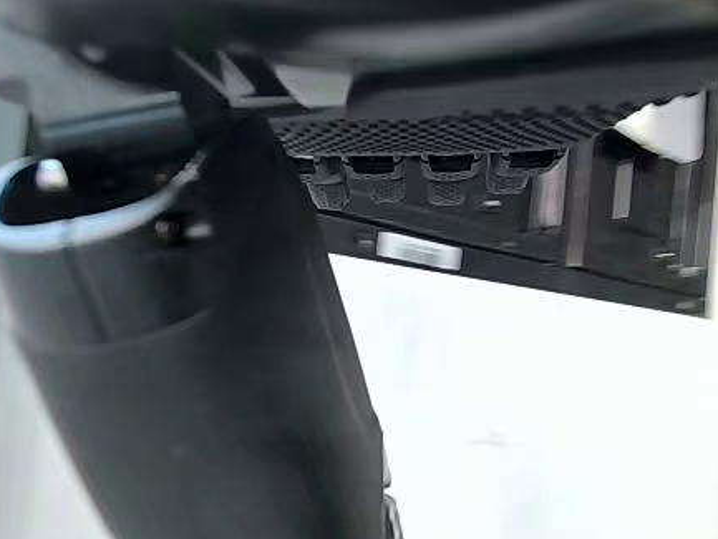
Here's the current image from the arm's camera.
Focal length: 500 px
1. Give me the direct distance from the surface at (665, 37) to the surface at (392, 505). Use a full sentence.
A straight line from the surface at (665, 37) to the surface at (392, 505) would be 8.8 cm long.
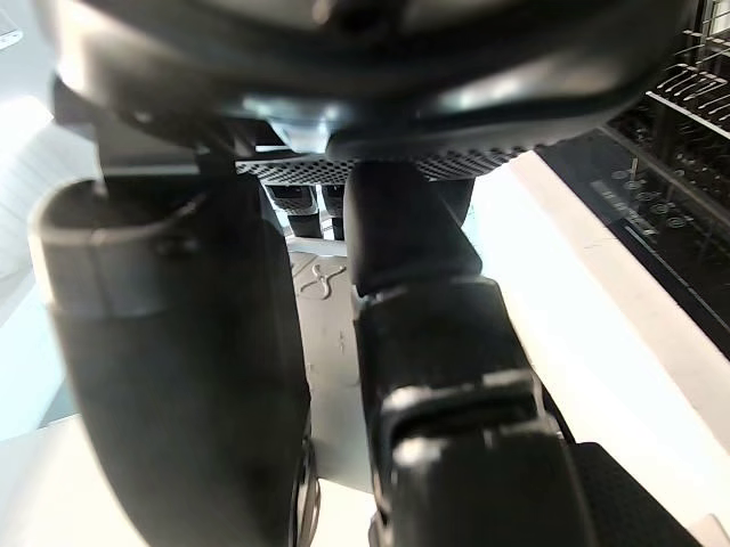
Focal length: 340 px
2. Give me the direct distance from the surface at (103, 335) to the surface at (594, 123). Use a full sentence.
A straight line from the surface at (103, 335) to the surface at (594, 123) would be 8.1 cm long.
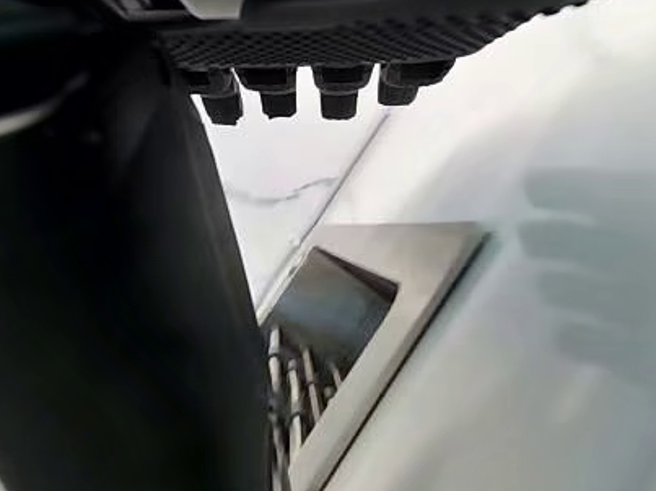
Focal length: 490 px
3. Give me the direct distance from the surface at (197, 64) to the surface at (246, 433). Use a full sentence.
A straight line from the surface at (197, 64) to the surface at (246, 433) would be 5.8 cm long.
